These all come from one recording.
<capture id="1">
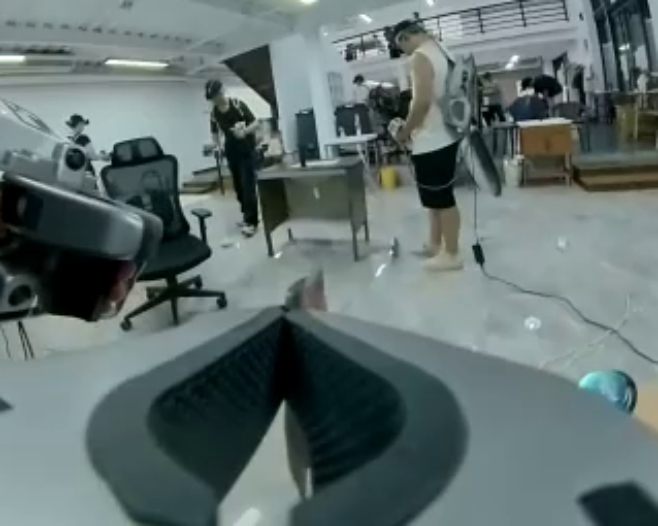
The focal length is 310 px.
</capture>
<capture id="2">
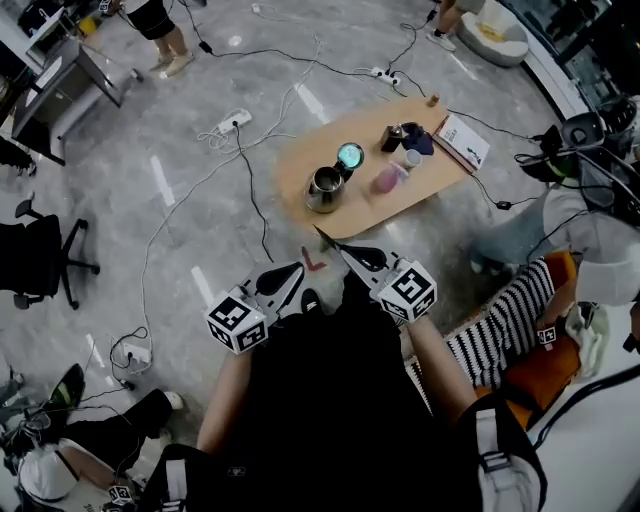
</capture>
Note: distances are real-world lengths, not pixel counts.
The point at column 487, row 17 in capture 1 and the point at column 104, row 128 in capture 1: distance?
7.29 m.
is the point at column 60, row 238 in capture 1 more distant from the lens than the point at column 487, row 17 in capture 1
No.
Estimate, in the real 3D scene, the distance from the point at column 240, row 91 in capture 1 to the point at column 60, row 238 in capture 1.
5.77 m.
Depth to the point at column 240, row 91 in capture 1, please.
4.84 m.
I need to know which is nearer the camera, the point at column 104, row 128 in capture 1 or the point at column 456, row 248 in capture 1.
The point at column 456, row 248 in capture 1.
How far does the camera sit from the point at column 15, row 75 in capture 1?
2.53 m.
